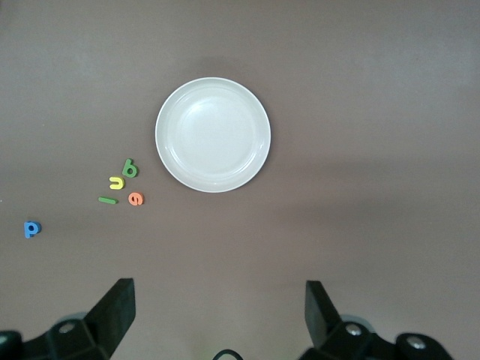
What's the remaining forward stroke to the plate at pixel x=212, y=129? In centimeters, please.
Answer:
36.9 centimeters
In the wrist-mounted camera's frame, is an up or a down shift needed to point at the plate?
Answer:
up
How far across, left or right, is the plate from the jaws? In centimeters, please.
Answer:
left: 3.8 centimeters
